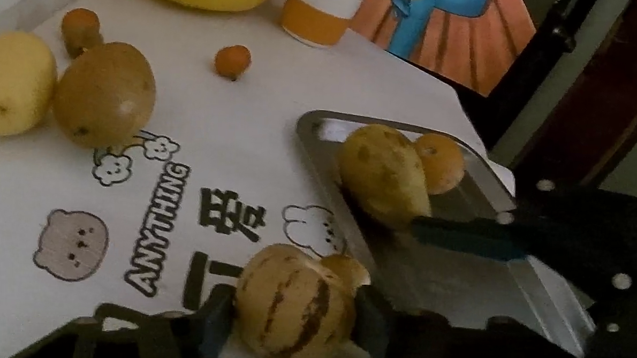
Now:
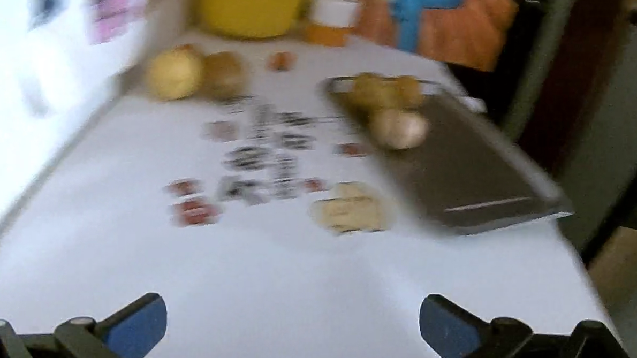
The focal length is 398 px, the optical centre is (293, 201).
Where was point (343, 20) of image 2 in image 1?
[341, 6]
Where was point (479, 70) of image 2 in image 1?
[474, 92]
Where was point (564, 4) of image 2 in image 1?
[592, 46]
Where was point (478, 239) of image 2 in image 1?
out of view
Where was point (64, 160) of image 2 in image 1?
out of view
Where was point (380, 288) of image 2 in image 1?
out of view
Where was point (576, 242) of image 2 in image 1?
hidden
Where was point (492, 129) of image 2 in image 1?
hidden
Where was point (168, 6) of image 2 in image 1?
out of view
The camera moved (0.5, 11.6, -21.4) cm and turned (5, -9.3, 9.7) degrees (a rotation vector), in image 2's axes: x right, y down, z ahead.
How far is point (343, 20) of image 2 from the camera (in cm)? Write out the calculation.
Match in image 1: (341, 6)
Lens distortion: too large to triangulate
Depth by eye ≈ 61.9 cm
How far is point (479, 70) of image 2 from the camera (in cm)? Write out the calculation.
Match in image 1: (474, 92)
Lens distortion: too large to triangulate
Depth by eye ≈ 111.4 cm
